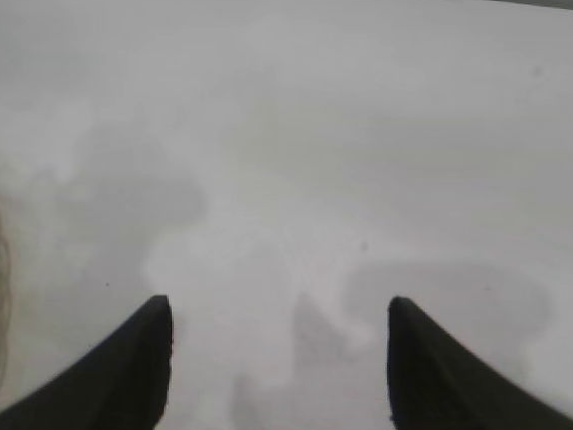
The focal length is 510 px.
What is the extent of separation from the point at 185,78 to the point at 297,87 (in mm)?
85

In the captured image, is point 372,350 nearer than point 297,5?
Yes

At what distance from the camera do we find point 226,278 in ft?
1.024

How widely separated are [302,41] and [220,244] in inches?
5.67

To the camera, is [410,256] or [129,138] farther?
[129,138]

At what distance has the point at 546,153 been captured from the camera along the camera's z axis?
28.1cm

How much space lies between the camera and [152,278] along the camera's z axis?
32.6cm

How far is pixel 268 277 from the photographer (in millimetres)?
305

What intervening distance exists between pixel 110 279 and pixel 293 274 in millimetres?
122

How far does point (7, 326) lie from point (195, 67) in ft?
0.680

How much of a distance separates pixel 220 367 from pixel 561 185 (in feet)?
0.690

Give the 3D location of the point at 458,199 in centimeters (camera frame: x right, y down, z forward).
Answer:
(9.5, -0.9, 28.7)

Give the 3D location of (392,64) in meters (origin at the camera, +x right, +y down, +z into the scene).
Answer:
(0.066, -0.094, 0.320)

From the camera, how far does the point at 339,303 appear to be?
28.9cm

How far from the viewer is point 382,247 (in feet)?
0.955

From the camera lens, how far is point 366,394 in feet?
0.896

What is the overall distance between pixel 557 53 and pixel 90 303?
1.030 ft

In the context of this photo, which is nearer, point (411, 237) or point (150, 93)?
point (411, 237)

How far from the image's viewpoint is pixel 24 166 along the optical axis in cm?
36.6

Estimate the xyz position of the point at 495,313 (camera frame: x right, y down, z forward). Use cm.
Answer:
(10.6, 5.0, 26.6)

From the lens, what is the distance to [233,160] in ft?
1.096
